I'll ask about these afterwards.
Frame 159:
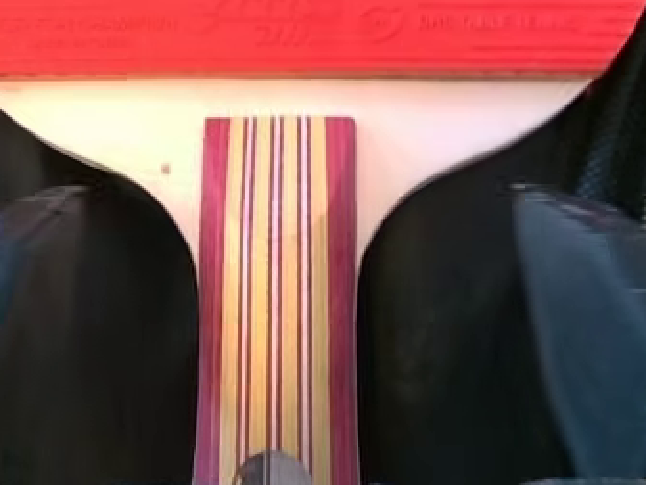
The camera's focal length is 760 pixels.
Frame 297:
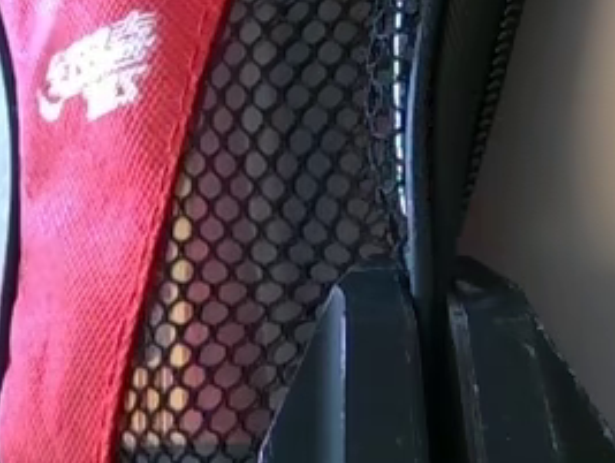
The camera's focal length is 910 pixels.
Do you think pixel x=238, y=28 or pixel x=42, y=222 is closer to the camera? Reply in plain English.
Between pixel x=238, y=28 and pixel x=42, y=222, the lens is nearest to pixel x=238, y=28.
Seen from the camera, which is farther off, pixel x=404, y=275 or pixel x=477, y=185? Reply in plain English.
Checking pixel x=404, y=275 against pixel x=477, y=185, the farther from the camera turns out to be pixel x=477, y=185.
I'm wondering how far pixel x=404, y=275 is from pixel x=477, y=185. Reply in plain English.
The 3D distance between pixel x=477, y=185 and pixel x=404, y=275 comes to 1.1 in.
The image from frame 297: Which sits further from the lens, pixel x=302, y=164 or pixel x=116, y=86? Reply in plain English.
Of the pair pixel x=116, y=86 and pixel x=302, y=164, the one farther out is pixel x=116, y=86.
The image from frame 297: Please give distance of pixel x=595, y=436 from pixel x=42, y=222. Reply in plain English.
The 3D distance between pixel x=595, y=436 and pixel x=42, y=222 comes to 4.8 in.
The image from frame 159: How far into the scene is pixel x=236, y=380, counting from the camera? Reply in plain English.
From the lens, pixel x=236, y=380 is about 4.4 in away.
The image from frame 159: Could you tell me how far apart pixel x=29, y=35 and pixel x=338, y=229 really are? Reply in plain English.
Straight-line distance, pixel x=29, y=35 to pixel x=338, y=229: 2.4 in.
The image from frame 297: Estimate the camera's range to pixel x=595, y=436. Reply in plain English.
From where the picture was taken, pixel x=595, y=436 is about 3.4 in away.
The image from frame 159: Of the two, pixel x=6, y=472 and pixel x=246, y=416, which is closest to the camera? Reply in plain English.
Comparing pixel x=6, y=472 with pixel x=246, y=416, the nearer to the camera is pixel x=6, y=472.
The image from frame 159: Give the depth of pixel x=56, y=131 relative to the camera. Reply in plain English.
The z-distance from the camera to pixel x=56, y=131 is 4.7 in.
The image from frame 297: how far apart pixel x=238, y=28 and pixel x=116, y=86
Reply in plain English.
From pixel x=238, y=28 to pixel x=116, y=86 it is 1.1 in.
